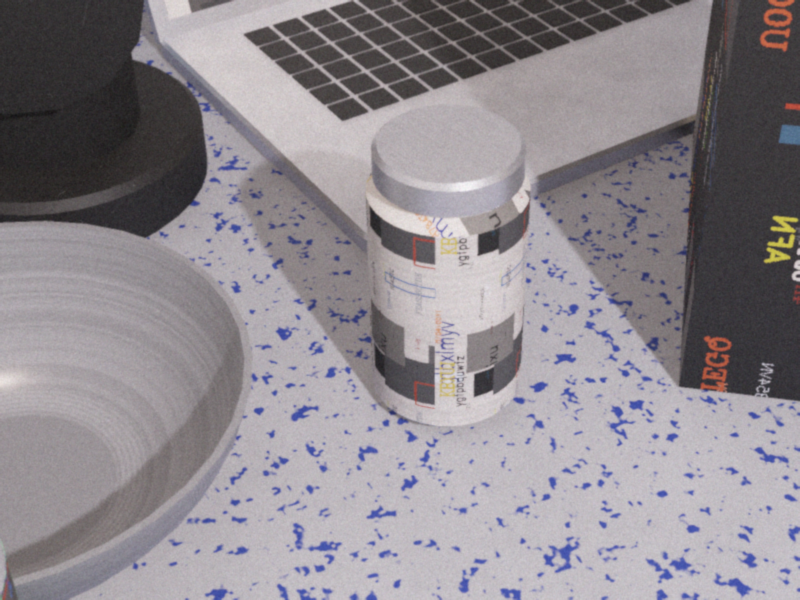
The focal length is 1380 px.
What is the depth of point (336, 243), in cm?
65.2
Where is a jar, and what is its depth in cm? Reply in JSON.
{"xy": [447, 262], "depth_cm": 49.6}
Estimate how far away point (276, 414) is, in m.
0.563
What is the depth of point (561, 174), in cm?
67.9
